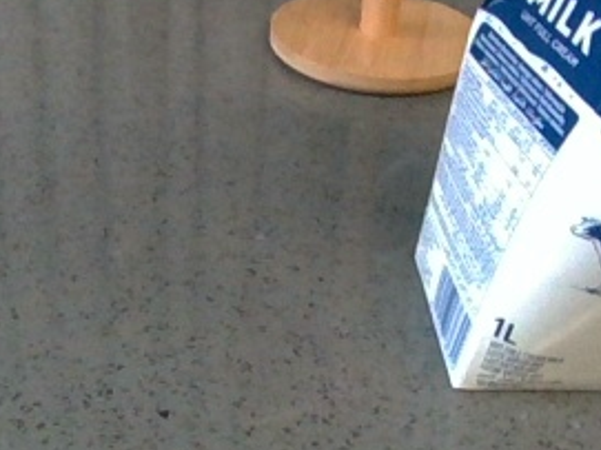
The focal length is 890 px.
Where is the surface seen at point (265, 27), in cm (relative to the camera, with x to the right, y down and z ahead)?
(-2.2, -12.4, 54.8)

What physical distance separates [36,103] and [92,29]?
9.7cm

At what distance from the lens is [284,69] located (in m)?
0.50

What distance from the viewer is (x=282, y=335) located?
324 millimetres

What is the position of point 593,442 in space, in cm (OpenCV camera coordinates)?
(9.1, 6.8, 29.9)

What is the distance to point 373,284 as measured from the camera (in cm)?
35.3

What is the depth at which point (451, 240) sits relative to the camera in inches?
12.76

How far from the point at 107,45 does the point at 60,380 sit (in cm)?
26.7

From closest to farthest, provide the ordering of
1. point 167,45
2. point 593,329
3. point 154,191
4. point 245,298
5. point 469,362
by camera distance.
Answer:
point 593,329, point 469,362, point 245,298, point 154,191, point 167,45

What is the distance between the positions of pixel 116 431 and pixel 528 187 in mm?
146

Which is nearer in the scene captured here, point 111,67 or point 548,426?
point 548,426

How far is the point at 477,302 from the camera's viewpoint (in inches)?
11.65

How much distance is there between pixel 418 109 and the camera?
0.47 m

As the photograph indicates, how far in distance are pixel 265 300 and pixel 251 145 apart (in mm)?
113

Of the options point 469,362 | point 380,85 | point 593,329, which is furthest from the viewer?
point 380,85

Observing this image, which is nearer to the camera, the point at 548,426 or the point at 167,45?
the point at 548,426

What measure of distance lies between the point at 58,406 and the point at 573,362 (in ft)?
0.54

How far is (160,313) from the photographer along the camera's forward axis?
32.7 centimetres

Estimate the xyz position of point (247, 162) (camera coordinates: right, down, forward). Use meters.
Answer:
(-0.025, -0.030, 0.416)

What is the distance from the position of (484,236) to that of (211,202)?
13.5 cm

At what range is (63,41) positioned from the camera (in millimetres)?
509

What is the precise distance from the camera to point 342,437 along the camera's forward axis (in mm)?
289
